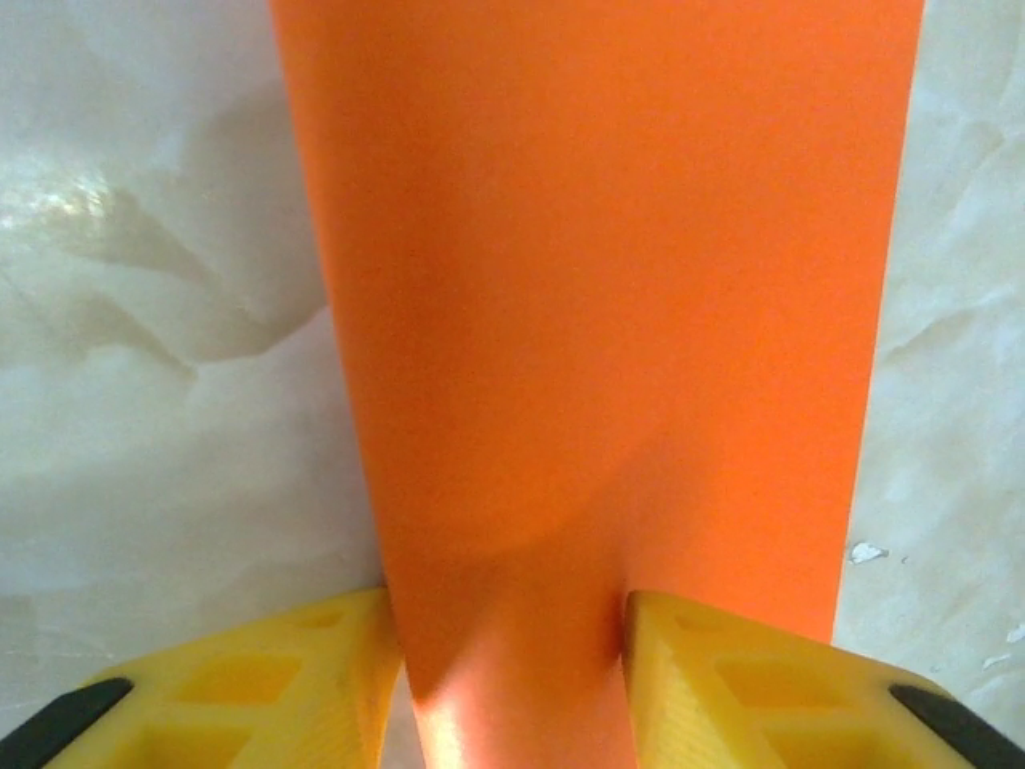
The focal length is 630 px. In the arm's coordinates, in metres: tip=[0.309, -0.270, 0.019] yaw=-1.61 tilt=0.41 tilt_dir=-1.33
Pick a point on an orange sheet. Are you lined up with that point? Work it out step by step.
Orange sheet: pixel (602, 217)
Spot straight below the gripper: (507, 619)
Offset right in the picture ≈ 0.012 m
Offset up in the picture ≈ 0.058 m
Picture right, in the arm's axes = (cos(yaw), sin(yaw)) = (cos(-1.61), sin(-1.61)) = (-0.039, -0.999)
Picture up, in the arm's axes = (-sin(yaw), cos(yaw)) = (0.999, -0.039)
Move = offset right × picture right + offset up × picture up = 0.012 × (-0.039, -0.999) + 0.058 × (0.999, -0.039) = (0.057, -0.014) m
Goal = tip + move = (0.309, -0.270) + (0.057, -0.014) = (0.366, -0.284) m
Length of the move = √(0.057² + (-0.014)²) = 0.059 m
Lined up (within 0.02 m)? 0.059 ≥ 0.02, so no
